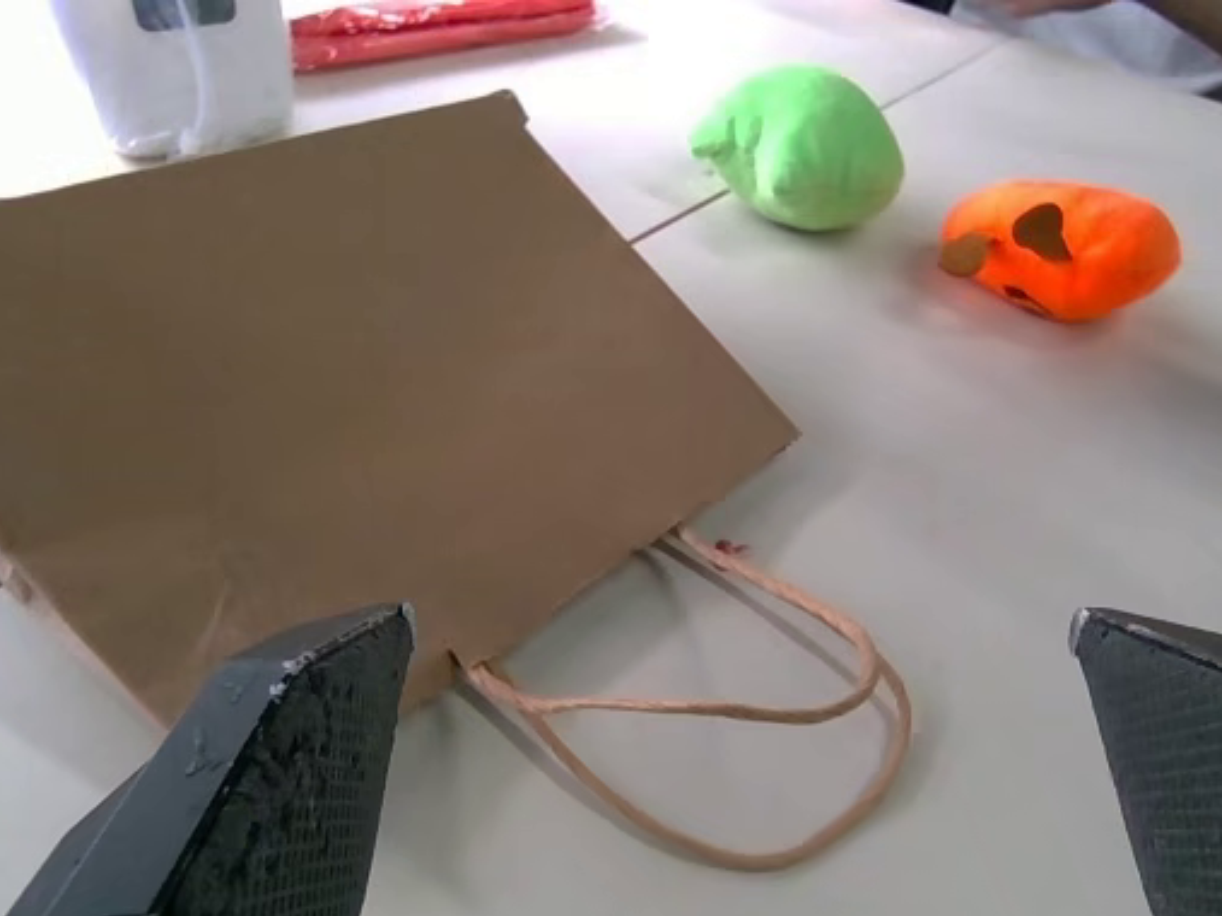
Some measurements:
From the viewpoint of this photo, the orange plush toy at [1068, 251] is 14.4 inches away.
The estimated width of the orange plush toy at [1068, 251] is 1.9 inches.
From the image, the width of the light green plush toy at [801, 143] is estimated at 3.1 inches.
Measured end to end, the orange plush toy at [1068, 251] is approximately 3.5 inches.
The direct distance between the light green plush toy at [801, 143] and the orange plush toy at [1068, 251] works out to 4.5 inches.
